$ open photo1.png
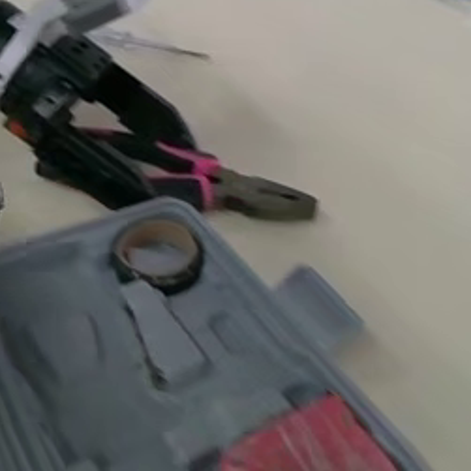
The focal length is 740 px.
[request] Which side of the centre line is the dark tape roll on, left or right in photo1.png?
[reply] Left
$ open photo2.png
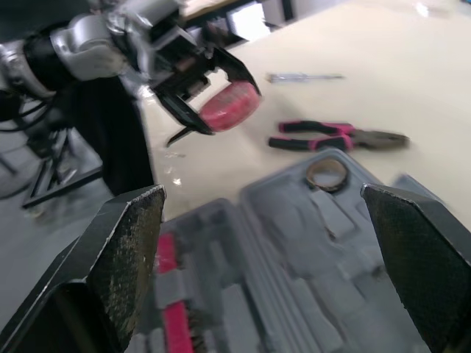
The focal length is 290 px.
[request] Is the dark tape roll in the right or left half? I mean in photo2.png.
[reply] Right
